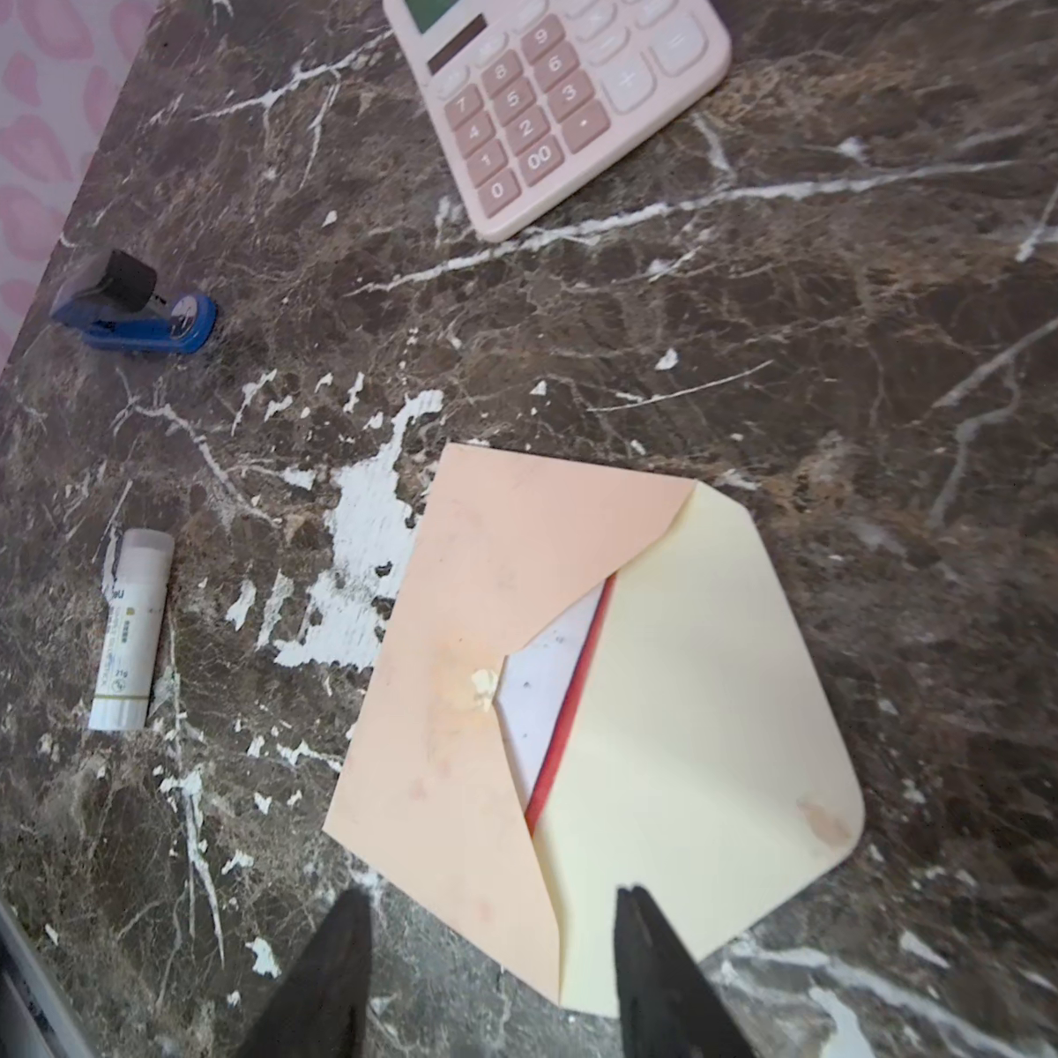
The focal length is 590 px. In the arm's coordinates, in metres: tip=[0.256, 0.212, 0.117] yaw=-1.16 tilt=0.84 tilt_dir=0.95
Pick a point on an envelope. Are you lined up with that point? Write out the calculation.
Envelope: at (701, 791)
Spot straight below the gripper: (655, 773)
Offset right in the picture ≈ 0.013 m
Offset up in the picture ≈ -0.005 m
Picture right, in the arm's axes = (cos(yaw), sin(yaw)) = (cos(-1.16), sin(-1.16)) = (0.399, -0.917)
Picture up, in the arm's axes = (-sin(yaw), cos(yaw)) = (0.917, 0.399)
Move = offset right × picture right + offset up × picture up = 0.013 × (0.399, -0.917) + (-0.005) × (0.917, 0.399) = (0.001, -0.014) m
New position = tip + move = (0.256, 0.212) + (0.001, -0.014) = (0.257, 0.198) m
Length of the move = √(0.001² + (-0.014)²) = 0.014 m
Lined up (within 0.02 m)? 0.014 < 0.02, so yes
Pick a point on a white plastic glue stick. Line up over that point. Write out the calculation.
White plastic glue stick: at (143, 560)
Spot straight below the gripper: (655, 773)
Offset right in the picture ≈ -0.266 m
Offset up in the picture ≈ 0.086 m
Picture right, in the arm's axes = (cos(yaw), sin(yaw)) = (cos(-1.16), sin(-1.16)) = (0.399, -0.917)
Picture up, in the arm's axes = (-sin(yaw), cos(yaw)) = (0.917, 0.399)
Move = offset right × picture right + offset up × picture up = -0.266 × (0.399, -0.917) + 0.086 × (0.917, 0.399) = (-0.027, 0.278) m
New position = tip + move = (0.256, 0.212) + (-0.027, 0.278) = (0.229, 0.490) m
Length of the move = √((-0.027)² + 0.278²) = 0.279 m
Lined up to begin with (within 0.02 m)? 0.279 ≥ 0.02, so no
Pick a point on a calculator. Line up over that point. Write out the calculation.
Calculator: at (555, 82)
Spot straight below the gripper: (655, 773)
Offset right in the picture ≈ -0.025 m
Offset up in the picture ≈ 0.264 m
Picture right, in the arm's axes = (cos(yaw), sin(yaw)) = (cos(-1.16), sin(-1.16)) = (0.399, -0.917)
Picture up, in the arm's axes = (-sin(yaw), cos(yaw)) = (0.917, 0.399)
Move = offset right × picture right + offset up × picture up = -0.025 × (0.399, -0.917) + 0.264 × (0.917, 0.399) = (0.232, 0.128) m
New position = tip + move = (0.256, 0.212) + (0.232, 0.128) = (0.488, 0.340) m
Length of the move = √(0.232² + 0.128²) = 0.265 m
Lined up to begin with (within 0.02 m)? 0.265 ≥ 0.02, so no
